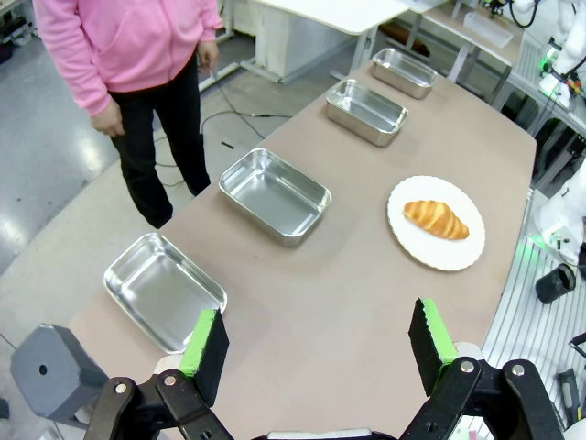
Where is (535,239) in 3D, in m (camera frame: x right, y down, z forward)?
(0.748, 0.045, 0.835)

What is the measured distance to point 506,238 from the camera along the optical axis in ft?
2.127

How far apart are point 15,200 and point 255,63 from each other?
6.381ft

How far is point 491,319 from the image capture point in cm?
54.6

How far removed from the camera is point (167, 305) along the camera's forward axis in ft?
1.658

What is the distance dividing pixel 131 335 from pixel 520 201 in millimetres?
914

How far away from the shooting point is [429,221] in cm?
60.7

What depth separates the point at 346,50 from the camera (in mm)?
2603

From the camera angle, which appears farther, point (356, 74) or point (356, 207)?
point (356, 74)

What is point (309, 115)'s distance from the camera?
2.538 feet

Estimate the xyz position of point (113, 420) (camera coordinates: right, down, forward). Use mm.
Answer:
(-50, 55, 72)

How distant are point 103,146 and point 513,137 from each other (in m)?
2.147

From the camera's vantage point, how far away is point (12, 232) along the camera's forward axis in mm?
1457

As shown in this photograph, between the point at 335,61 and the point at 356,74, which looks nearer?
the point at 356,74

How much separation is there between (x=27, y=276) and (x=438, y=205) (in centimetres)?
190.6

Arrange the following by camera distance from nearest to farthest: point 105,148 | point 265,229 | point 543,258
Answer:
point 265,229
point 543,258
point 105,148

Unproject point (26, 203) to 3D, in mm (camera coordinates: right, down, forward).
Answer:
(-1638, -135, 1567)

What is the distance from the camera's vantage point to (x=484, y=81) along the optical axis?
2660 millimetres

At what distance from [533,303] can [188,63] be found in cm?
123.6

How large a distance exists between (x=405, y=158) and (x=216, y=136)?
4.747 ft

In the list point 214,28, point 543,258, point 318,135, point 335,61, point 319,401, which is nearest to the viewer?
point 319,401

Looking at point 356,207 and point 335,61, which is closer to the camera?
point 356,207

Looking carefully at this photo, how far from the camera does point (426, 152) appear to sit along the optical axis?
29.62 inches
